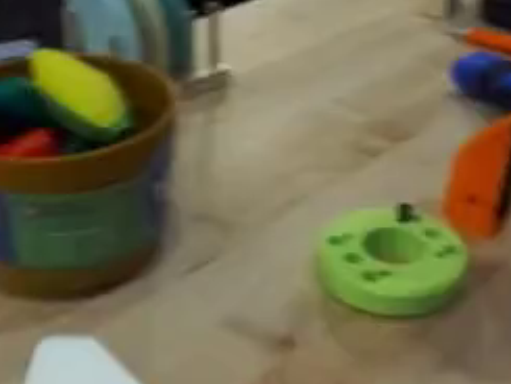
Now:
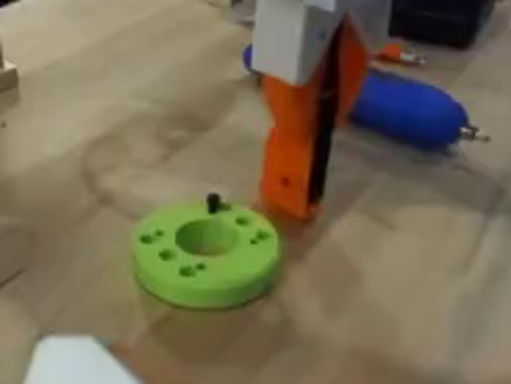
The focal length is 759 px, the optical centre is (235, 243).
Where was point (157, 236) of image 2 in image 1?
[345, 239]
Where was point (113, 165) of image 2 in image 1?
[311, 167]
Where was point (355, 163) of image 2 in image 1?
out of view
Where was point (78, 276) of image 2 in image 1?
[264, 269]
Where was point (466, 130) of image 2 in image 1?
out of view
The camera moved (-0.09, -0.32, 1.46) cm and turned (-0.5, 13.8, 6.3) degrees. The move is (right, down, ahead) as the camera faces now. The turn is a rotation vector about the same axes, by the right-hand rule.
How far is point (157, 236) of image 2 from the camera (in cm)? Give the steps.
In image 1: (345, 239)
Lens distortion: small
Corrected for the turn = (345, 239) rotated by (0.5, -13.8, -6.3) degrees = (160, 230)
Disparity in y = 230 - 236 = -6 px, too small to triangulate
Depth by eye ≈ 45.2 cm
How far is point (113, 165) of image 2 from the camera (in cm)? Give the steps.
In image 1: (311, 167)
Lens distortion: small
Corrected for the turn = (311, 167) rotated by (0.5, -13.8, -6.3) degrees = (118, 162)
Disparity in x = 118 - 113 = 5 px, too small to triangulate
Depth by eye ≈ 54.9 cm
